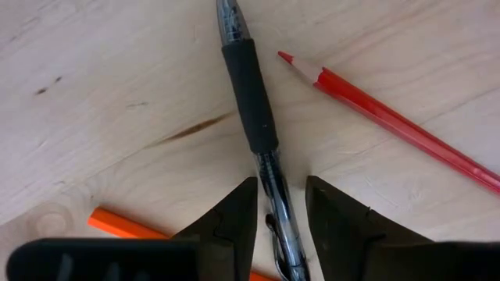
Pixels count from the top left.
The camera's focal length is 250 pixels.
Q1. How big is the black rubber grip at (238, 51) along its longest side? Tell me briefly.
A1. Looks like 3.8 centimetres.

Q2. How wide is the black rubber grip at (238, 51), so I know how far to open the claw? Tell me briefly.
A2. 1.0 centimetres

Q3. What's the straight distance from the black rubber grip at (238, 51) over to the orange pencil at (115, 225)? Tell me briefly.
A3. Just about 8.6 centimetres.

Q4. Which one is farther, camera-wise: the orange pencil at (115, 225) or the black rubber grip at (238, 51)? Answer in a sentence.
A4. It would be the orange pencil.

